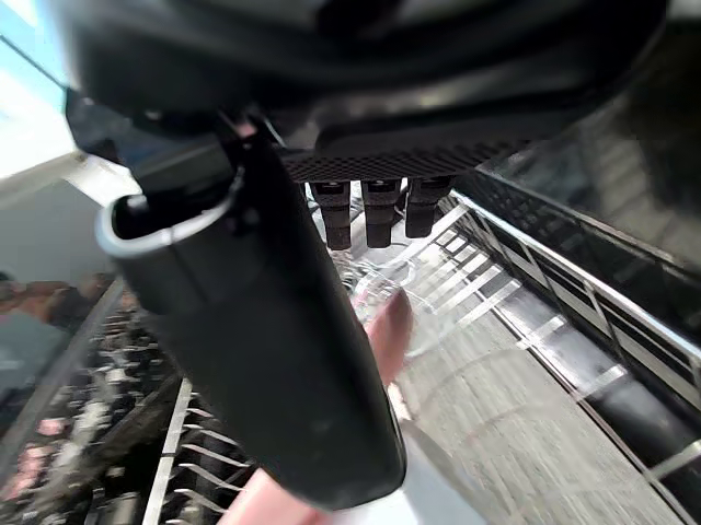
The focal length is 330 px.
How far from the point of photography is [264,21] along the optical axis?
0.128ft

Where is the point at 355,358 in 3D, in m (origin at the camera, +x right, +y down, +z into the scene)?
(0.000, 0.019, 0.068)

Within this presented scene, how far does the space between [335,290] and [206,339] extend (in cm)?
2.4

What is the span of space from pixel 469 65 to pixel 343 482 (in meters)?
0.088

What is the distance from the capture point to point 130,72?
0.136ft

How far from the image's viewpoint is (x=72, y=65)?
4.2 cm

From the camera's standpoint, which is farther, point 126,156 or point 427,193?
point 427,193

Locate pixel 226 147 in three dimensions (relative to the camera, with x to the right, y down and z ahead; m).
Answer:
(-0.018, -0.017, 0.048)

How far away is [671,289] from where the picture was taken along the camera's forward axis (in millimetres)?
139

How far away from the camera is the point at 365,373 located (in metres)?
0.072

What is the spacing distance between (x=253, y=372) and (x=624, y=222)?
0.180 m

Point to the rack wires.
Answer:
[505,290]

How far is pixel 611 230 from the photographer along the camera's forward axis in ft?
0.529

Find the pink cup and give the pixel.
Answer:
(386,329)

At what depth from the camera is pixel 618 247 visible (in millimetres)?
158

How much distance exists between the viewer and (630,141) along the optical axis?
0.160 m

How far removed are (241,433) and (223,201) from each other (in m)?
0.047

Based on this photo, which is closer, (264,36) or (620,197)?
(264,36)

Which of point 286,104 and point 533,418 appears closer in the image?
point 286,104
